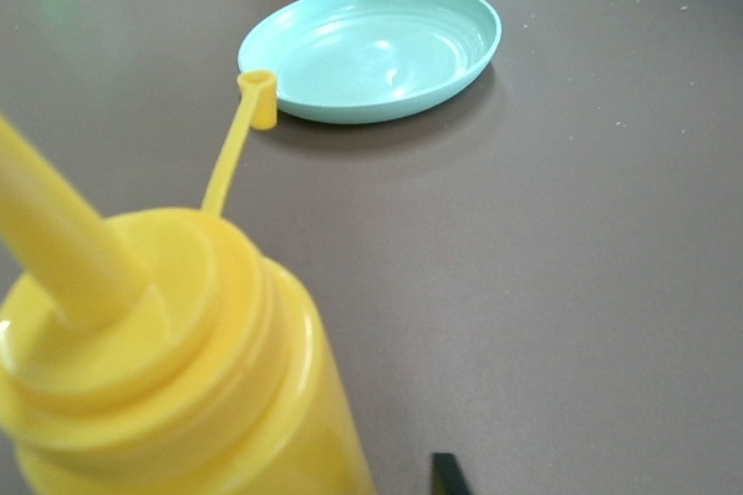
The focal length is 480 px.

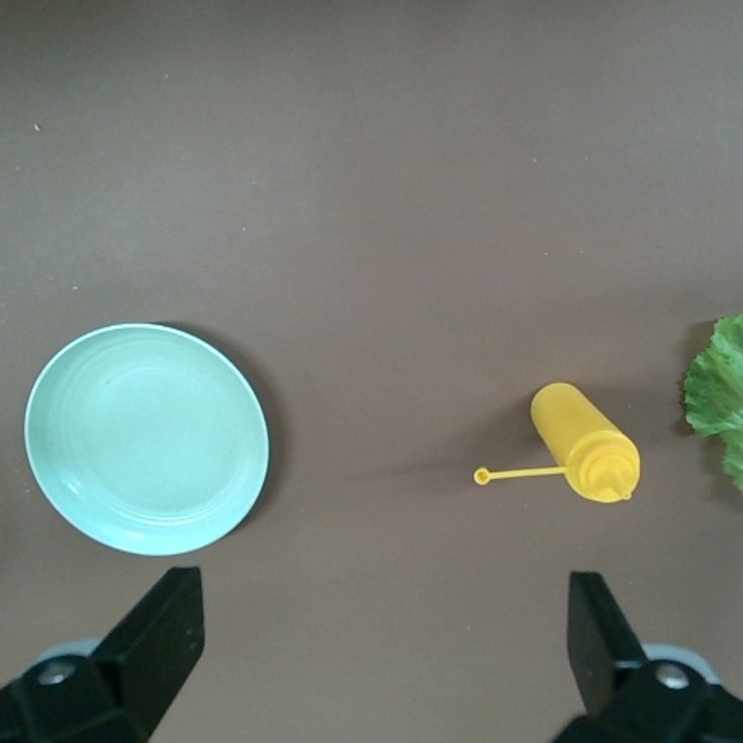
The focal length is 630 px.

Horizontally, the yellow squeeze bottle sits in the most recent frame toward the right.
